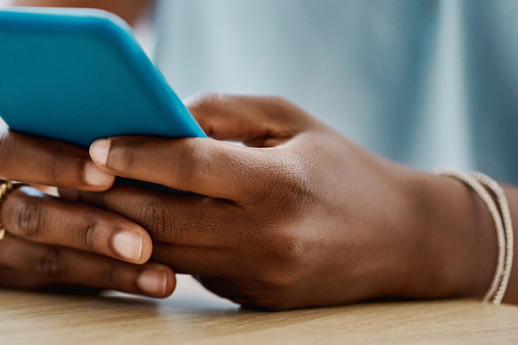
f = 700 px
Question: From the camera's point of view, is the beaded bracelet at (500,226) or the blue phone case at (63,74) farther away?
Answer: Probably the beaded bracelet.

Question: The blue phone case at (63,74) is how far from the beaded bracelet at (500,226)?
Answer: Just about 8 inches.

